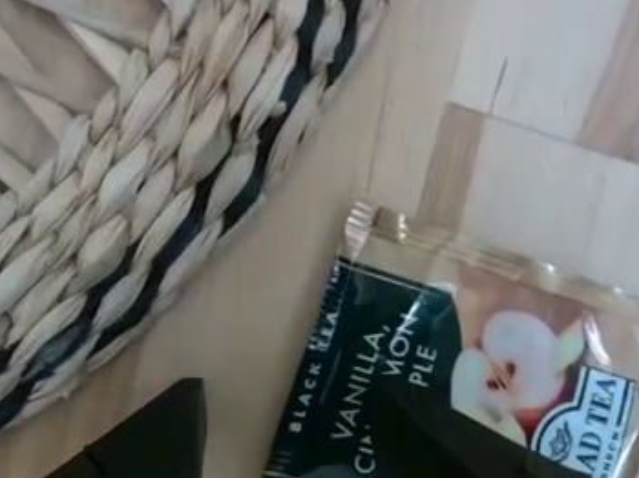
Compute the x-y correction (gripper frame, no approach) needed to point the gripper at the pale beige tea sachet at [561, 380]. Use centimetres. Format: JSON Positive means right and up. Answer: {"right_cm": 5, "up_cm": 0}
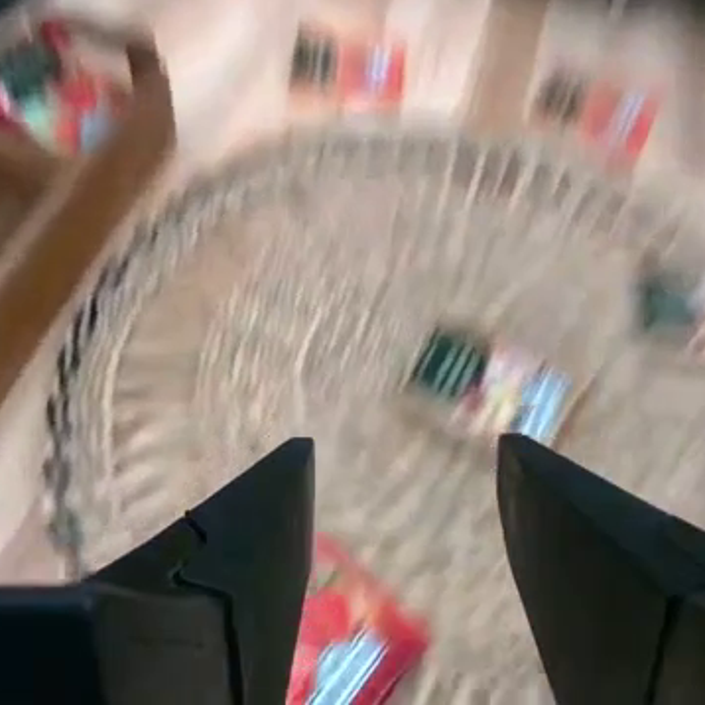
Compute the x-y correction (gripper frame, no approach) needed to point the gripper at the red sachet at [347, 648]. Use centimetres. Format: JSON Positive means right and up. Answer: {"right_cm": -1, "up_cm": -13}
